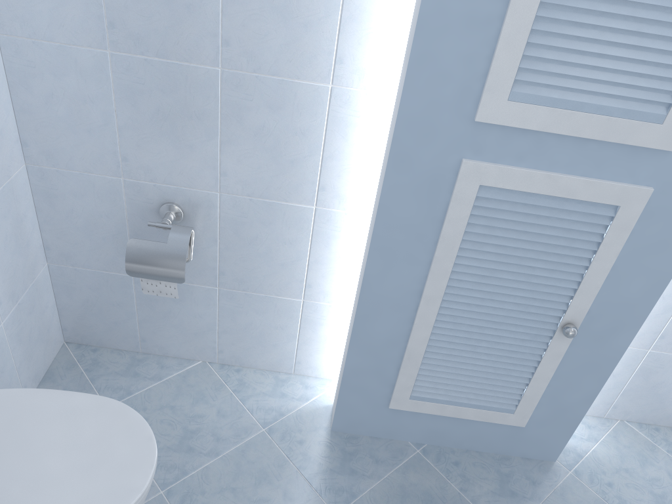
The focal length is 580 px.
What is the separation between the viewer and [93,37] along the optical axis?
129 cm

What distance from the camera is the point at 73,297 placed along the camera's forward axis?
5.86 feet

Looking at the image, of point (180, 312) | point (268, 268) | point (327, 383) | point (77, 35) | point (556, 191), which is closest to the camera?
point (556, 191)

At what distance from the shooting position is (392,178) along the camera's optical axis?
4.04ft

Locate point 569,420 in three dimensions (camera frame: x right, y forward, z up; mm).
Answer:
(672, 1672, -485)

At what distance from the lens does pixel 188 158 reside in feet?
4.80

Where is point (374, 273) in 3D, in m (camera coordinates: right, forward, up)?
(0.09, 1.39, -0.05)

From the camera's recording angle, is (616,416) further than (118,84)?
Yes

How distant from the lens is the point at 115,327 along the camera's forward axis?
1.85 m

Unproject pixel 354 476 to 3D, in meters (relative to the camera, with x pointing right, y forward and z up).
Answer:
(0.05, 1.67, -0.64)

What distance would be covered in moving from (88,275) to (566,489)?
5.08 feet

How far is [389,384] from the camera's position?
5.34 ft

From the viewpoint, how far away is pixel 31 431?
123 cm

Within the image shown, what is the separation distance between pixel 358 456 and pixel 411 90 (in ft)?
3.60

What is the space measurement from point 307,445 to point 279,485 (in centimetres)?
15

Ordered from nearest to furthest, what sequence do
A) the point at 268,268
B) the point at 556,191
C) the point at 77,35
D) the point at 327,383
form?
the point at 556,191, the point at 77,35, the point at 268,268, the point at 327,383

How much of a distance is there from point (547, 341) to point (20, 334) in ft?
4.65

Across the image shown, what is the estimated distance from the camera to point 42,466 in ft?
3.84

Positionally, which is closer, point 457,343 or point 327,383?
point 457,343

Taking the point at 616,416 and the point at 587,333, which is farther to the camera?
the point at 616,416

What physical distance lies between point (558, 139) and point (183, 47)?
2.71 feet

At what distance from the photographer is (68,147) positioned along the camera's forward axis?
147 centimetres

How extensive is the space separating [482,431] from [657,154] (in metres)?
0.95
